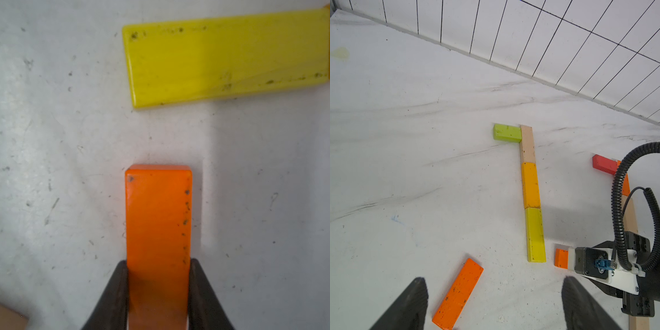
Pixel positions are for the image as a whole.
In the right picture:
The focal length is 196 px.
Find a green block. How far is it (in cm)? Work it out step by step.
Pixel: (506, 133)
Opposite edges: (493, 131), (521, 135)
Apparent size = sqrt((521 - 493)^2 + (135 - 131)^2) = 28 px
Actual size: about 6.3 cm
Distance = focal length * actual size / apparent size = 196 * 6.3 / 28 = 44.1 cm
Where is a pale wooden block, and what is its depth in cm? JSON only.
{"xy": [527, 144], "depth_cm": 41.8}
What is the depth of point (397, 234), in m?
0.30
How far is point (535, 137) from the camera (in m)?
0.45
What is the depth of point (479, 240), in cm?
33.2
